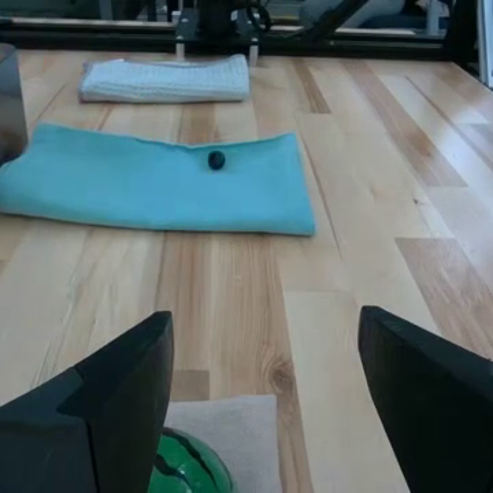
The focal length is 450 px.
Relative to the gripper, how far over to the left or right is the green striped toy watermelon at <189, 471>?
left 0.019 metres
